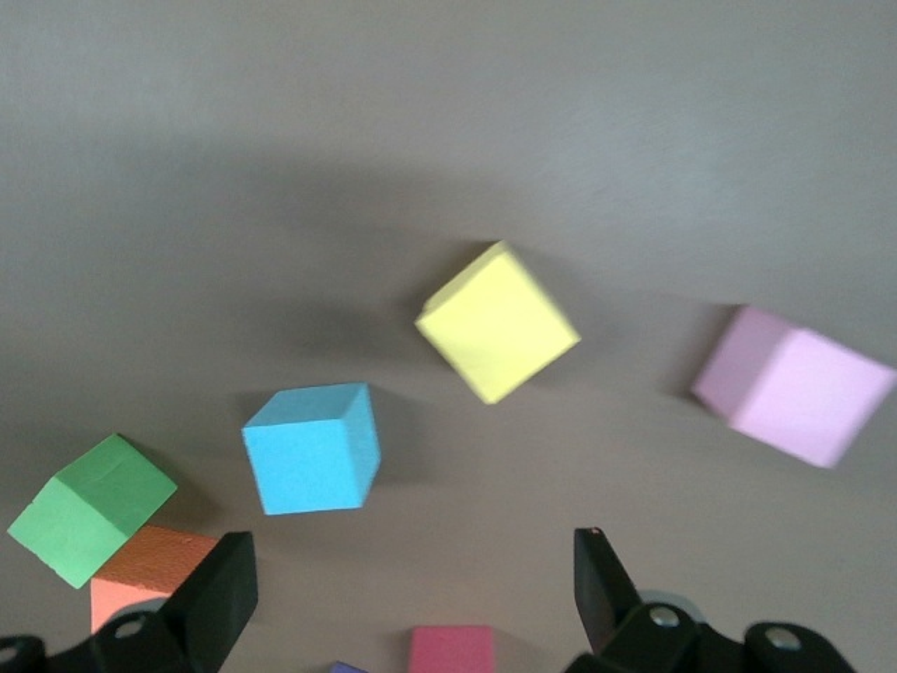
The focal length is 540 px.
<question>Of the orange block near (160, 557) and the blue block near (313, 447), which one is farther from the gripper's fingertips?</question>
<answer>the orange block</answer>
<question>To avoid a collision with the green block near (88, 511), should the gripper sidestep left or right?</question>
<answer>right</answer>
